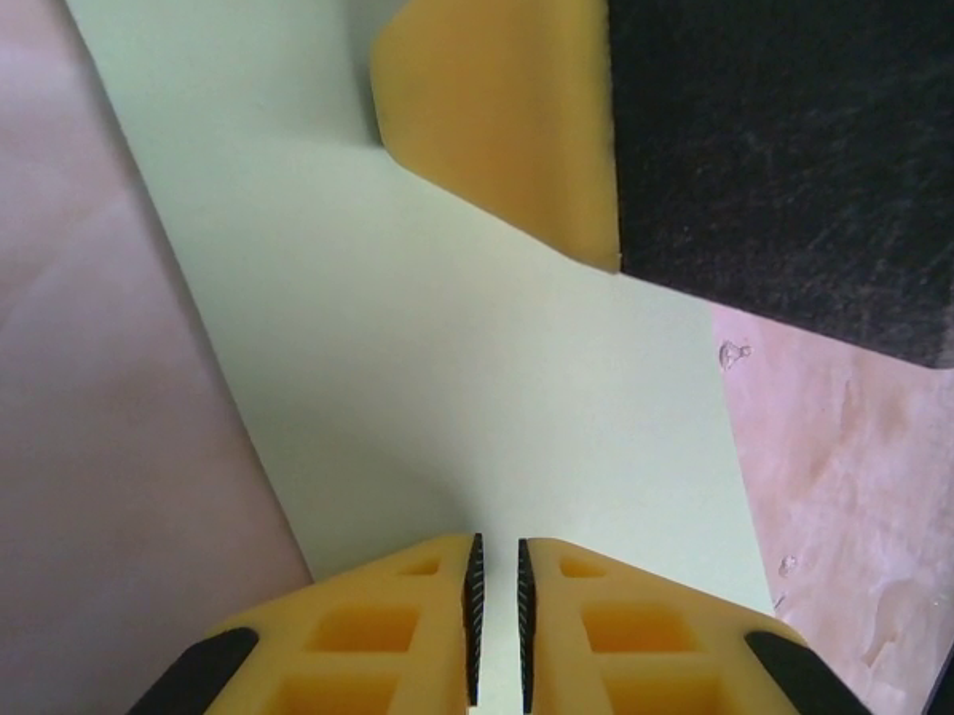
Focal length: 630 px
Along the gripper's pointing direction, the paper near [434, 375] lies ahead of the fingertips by 1.2 cm.
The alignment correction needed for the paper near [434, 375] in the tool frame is 1.0 cm to the left and 2.6 cm up.
